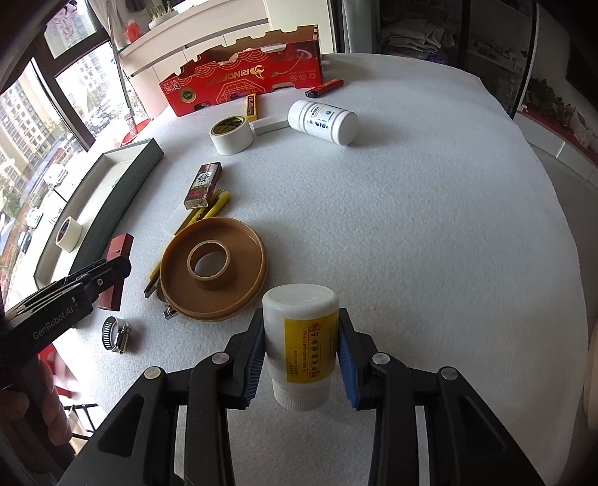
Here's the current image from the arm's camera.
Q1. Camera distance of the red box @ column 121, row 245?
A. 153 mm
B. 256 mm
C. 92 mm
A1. A.

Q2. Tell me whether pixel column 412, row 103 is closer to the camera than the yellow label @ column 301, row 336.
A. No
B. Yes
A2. A.

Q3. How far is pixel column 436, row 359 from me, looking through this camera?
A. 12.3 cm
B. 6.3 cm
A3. A.

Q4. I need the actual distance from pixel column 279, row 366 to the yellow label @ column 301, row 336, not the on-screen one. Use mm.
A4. 22 mm

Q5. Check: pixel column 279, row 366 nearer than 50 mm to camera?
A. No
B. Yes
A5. A.

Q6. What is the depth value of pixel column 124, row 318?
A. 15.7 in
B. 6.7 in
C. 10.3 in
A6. B.

